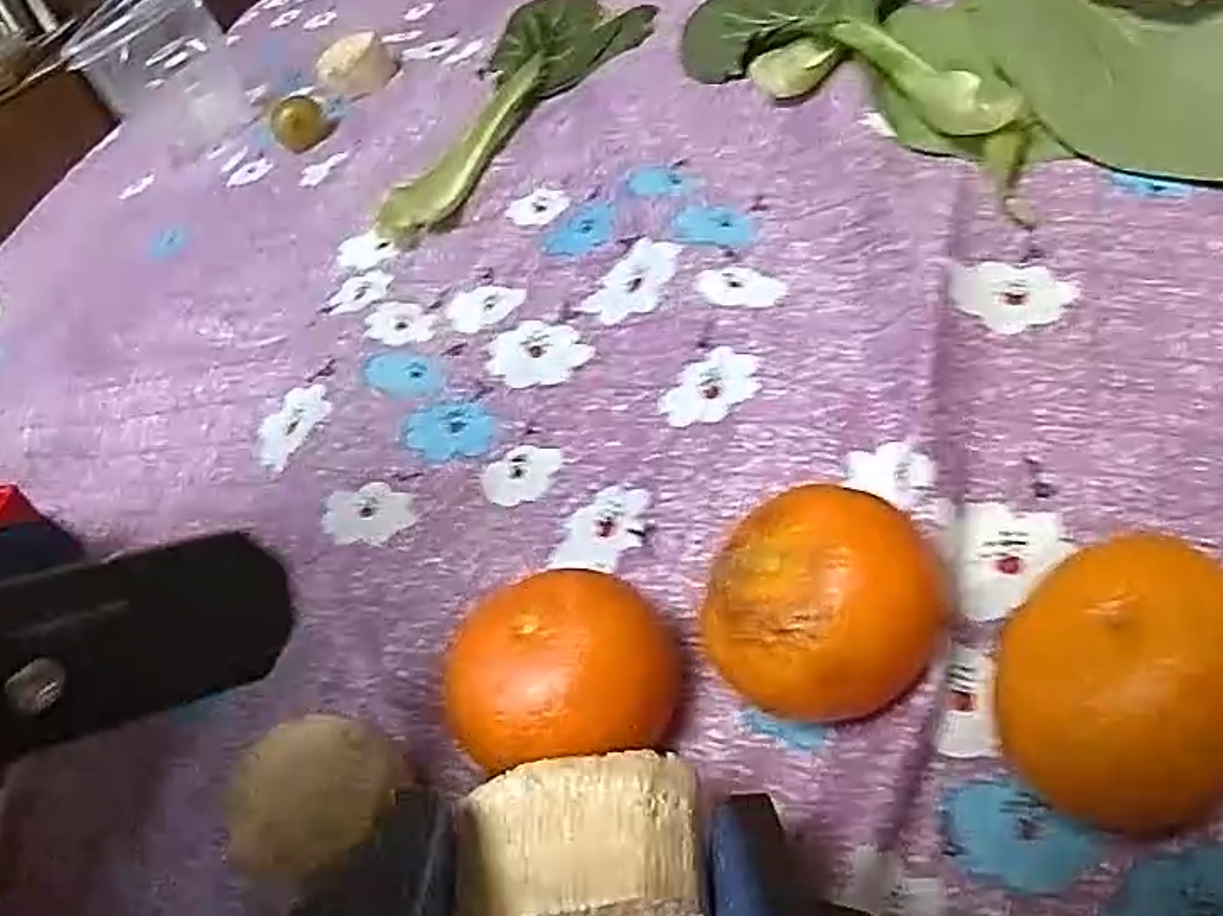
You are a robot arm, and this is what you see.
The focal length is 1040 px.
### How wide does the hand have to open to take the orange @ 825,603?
33 mm

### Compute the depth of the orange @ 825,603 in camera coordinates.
126 mm

